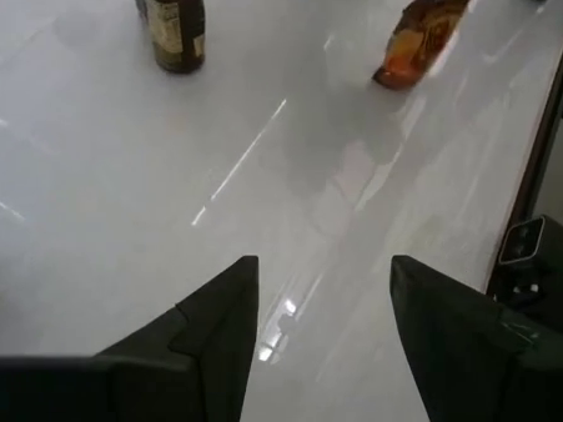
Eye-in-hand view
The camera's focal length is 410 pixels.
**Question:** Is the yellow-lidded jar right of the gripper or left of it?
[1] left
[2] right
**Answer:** [1] left

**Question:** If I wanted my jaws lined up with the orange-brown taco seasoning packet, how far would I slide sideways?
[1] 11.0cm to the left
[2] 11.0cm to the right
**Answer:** [2] 11.0cm to the right

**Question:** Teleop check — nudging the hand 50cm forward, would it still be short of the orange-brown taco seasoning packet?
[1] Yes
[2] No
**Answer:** [2] No

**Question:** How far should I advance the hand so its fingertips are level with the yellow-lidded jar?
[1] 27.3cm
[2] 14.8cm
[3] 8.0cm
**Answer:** [1] 27.3cm

